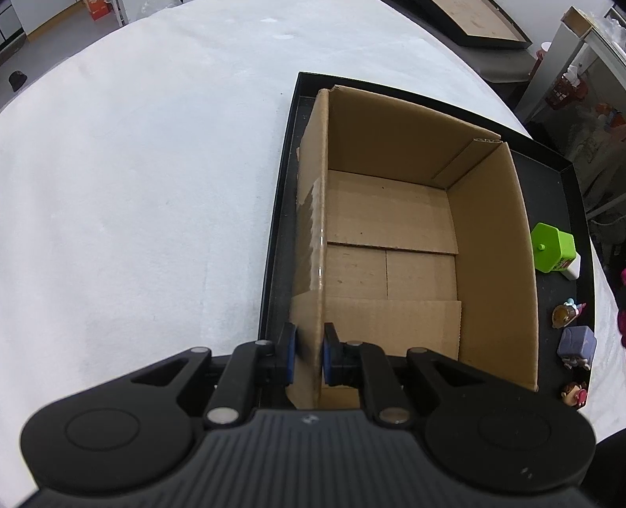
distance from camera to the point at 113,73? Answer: The z-distance from the camera to the point at 113,73 is 26.9 centimetres.
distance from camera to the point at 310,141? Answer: The z-distance from the camera to the point at 310,141 is 16.8 centimetres.
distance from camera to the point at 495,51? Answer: The z-distance from the camera to the point at 495,51 is 43.0 centimetres.
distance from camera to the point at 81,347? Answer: The z-distance from the camera to the point at 81,347 is 18.0 centimetres.
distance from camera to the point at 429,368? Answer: The z-distance from the camera to the point at 429,368 is 8.1 centimetres.
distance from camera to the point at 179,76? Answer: The z-distance from the camera to the point at 179,76 is 27.3 centimetres.
